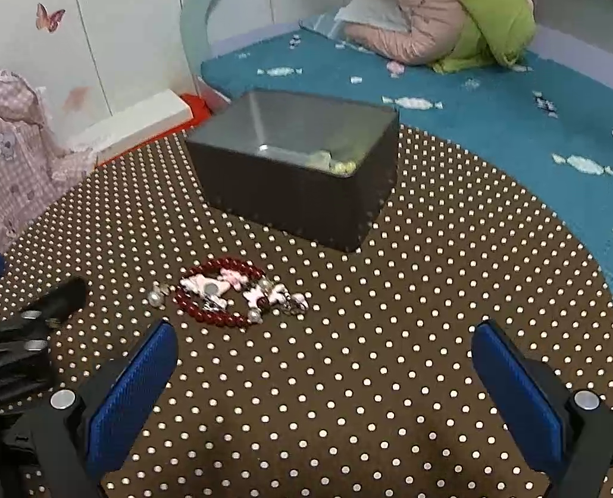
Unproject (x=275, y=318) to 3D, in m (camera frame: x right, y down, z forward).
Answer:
(-0.020, 0.044, 0.233)

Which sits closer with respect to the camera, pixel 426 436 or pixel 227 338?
pixel 426 436

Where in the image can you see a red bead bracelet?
(221, 288)

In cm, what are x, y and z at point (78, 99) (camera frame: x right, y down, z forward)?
(-91.4, -57.0, 116.4)

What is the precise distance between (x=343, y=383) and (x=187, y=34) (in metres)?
1.496

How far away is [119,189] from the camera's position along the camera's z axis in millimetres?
354

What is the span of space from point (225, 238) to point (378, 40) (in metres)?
1.201

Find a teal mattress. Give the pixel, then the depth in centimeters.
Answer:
(563, 131), 79.6 centimeters

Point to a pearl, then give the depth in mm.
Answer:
[155, 298], 244 mm

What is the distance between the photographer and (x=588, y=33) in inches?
36.20

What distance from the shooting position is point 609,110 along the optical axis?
2.788 feet

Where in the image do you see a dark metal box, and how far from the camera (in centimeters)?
[301,178], 22.9 centimeters

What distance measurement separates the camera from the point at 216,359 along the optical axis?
219 millimetres

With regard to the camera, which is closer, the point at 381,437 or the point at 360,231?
the point at 381,437

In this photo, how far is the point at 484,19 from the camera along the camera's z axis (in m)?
0.919

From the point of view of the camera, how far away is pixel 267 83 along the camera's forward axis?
114.0cm

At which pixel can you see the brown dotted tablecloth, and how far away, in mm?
(384,369), 201 mm

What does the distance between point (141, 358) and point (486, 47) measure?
134.9 cm

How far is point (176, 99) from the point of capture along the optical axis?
4.116 ft

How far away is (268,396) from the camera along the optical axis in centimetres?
19.8

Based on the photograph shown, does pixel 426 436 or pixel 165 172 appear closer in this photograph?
pixel 426 436

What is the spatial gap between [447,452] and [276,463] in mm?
89
